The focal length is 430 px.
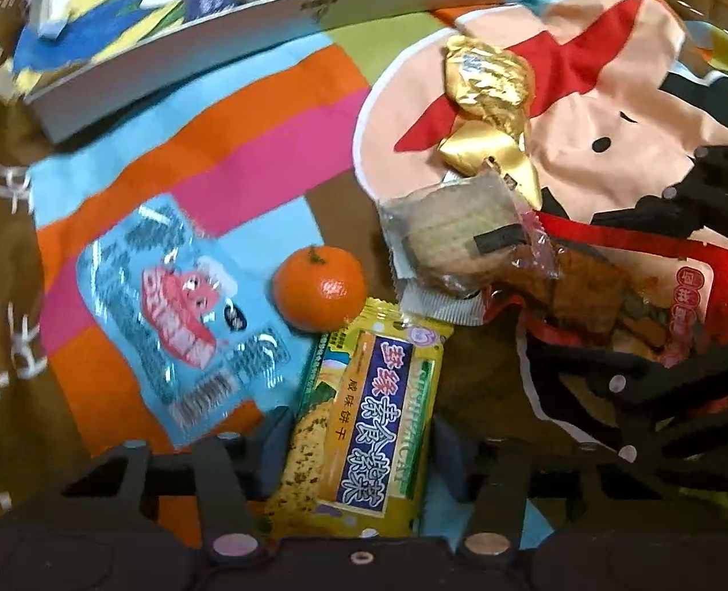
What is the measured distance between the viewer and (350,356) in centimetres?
15.8

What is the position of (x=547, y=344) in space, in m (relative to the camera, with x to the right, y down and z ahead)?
(0.078, 0.020, 0.170)

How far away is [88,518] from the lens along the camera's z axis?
5.4cm

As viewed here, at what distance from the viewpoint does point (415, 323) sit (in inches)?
6.80

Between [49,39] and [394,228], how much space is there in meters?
0.279

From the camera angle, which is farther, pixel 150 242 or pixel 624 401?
pixel 150 242

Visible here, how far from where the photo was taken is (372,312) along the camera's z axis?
17.2cm

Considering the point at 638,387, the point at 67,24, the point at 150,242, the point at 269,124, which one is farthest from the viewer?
the point at 67,24

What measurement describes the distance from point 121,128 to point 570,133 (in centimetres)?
26.6

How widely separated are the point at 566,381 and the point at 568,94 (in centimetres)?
18.3

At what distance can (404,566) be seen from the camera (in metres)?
0.054

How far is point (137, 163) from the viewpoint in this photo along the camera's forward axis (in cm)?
19.7

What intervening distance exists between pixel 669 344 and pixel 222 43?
0.263m

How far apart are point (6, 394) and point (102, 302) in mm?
56

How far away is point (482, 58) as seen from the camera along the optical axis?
0.226 metres

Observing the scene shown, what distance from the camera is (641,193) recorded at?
20.7 centimetres

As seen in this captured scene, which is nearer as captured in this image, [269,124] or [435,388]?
[435,388]

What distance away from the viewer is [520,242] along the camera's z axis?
6.76 inches

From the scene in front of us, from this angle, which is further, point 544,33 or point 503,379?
point 544,33

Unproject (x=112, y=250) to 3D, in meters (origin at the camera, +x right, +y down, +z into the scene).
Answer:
(-0.100, -0.019, 0.151)

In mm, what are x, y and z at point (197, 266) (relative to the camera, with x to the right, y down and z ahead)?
(-64, -12, 159)

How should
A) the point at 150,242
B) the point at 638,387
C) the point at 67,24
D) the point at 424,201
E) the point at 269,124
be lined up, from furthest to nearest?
1. the point at 67,24
2. the point at 269,124
3. the point at 424,201
4. the point at 150,242
5. the point at 638,387

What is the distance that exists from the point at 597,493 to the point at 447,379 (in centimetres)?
9.9
